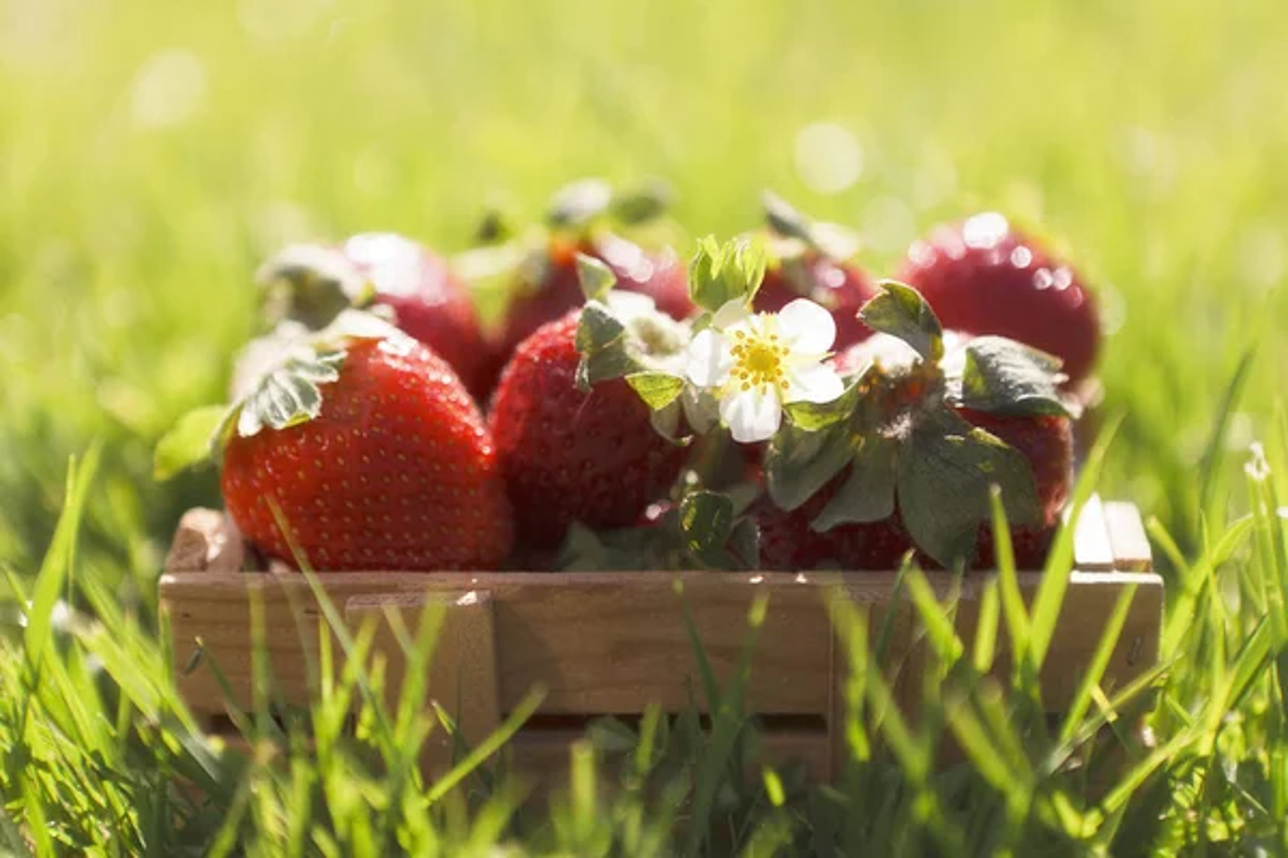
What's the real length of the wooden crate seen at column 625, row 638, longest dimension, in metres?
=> 0.138 metres
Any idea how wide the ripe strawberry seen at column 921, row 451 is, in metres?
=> 0.039 metres
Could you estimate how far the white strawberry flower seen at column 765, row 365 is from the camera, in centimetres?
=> 37.6 centimetres
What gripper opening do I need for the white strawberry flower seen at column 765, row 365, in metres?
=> 0.020 metres
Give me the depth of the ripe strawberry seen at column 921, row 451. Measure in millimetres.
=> 377 millimetres
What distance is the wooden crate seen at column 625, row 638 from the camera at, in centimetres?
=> 38.4 centimetres
